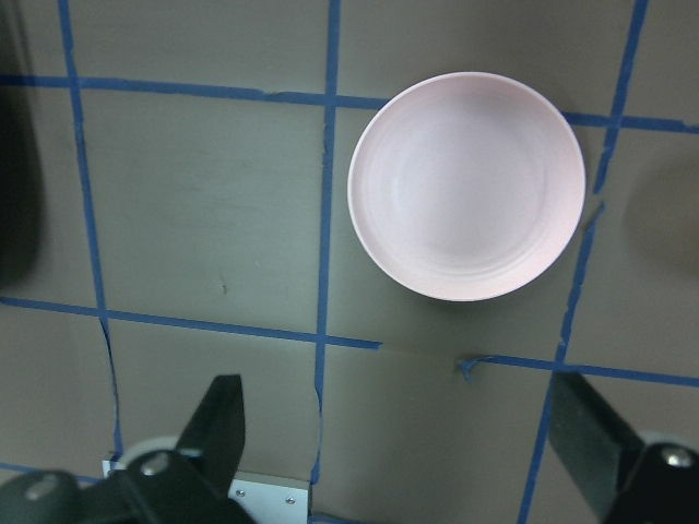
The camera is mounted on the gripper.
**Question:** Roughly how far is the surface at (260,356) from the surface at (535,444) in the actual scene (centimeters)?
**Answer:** Close to 30.6 centimeters.

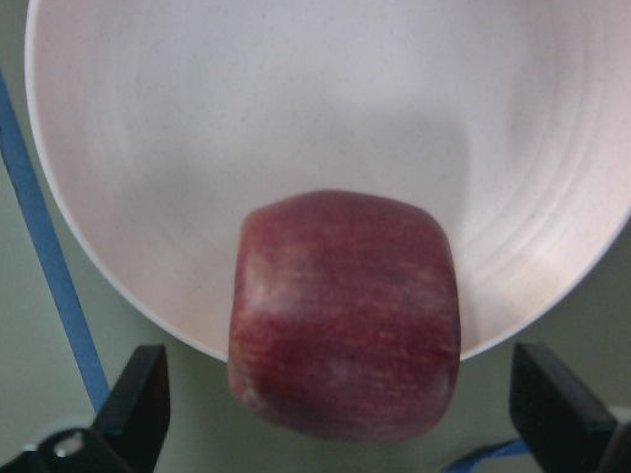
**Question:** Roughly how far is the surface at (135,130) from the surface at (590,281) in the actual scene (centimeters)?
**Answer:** Close to 18.5 centimeters.

